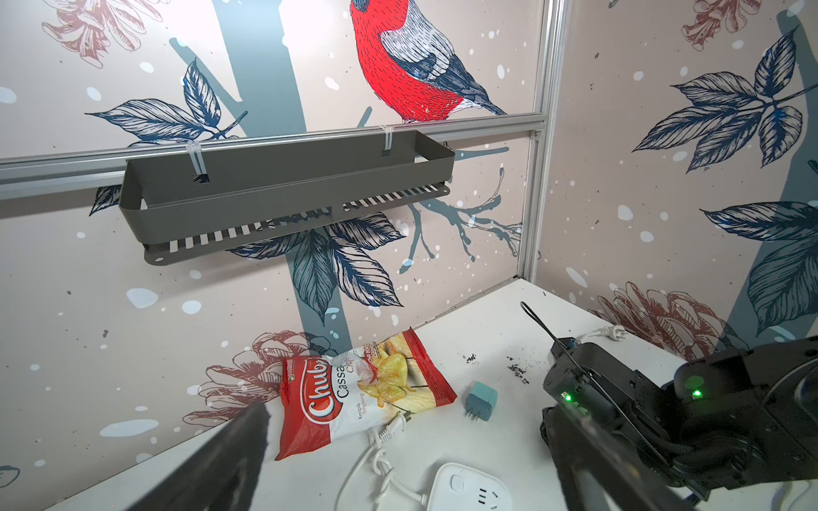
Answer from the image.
Does the white power strip near (464,488) lie left or right of the jaws? Use a full sentence.
Answer: In the photo, the white power strip near (464,488) is found to the right of the gripper.
Robot, how far forward along the tool axis is the teal plug near (481,400) from your fingertips, in mm? Use a full sentence.
Answer: The approach-axis offset between the TCP and the teal plug near (481,400) is 259mm.
How big a vertical shift, in the gripper's own frame, aims the gripper at the white power strip near (464,488), in mm? Use a full sentence.
Answer: To line the gripper up with the white power strip near (464,488) in its own frame, it must move 330mm down.
How far left or right should I steer the arm to line up with the teal plug near (481,400), in mm? Use a full sentence.
Answer: The TCP must translate sideways to align with the teal plug near (481,400), by 128mm right.
